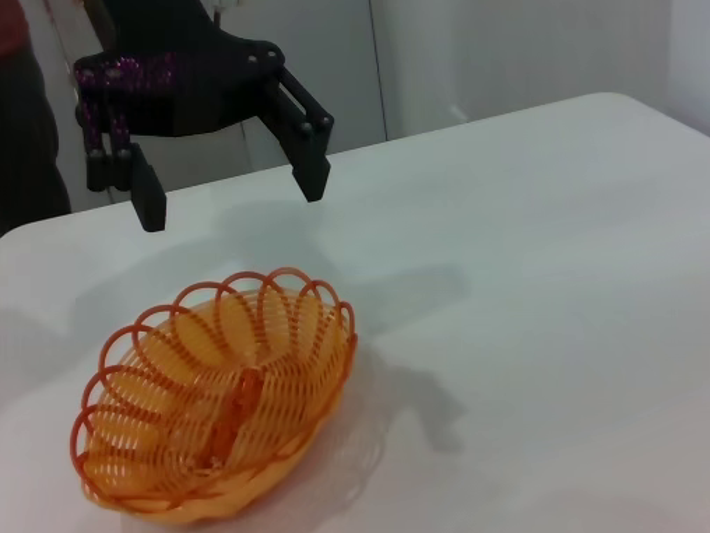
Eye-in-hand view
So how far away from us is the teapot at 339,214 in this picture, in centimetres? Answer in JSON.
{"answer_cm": null}
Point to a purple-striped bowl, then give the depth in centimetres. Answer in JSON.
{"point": null, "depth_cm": null}
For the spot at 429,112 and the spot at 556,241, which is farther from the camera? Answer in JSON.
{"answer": "spot at 429,112"}
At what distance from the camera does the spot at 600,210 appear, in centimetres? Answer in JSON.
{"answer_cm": 66}
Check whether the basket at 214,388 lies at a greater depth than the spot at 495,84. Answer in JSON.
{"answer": false}
